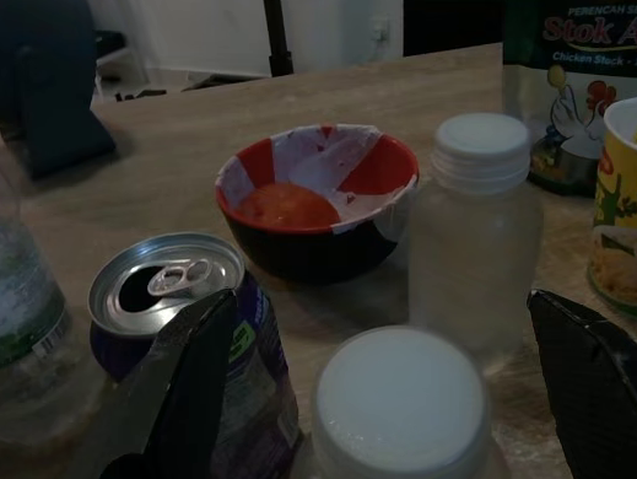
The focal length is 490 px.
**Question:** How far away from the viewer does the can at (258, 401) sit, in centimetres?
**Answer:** Approx. 18.0 cm.

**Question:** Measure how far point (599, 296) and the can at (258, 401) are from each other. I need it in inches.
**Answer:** Approx. 8.4 in.

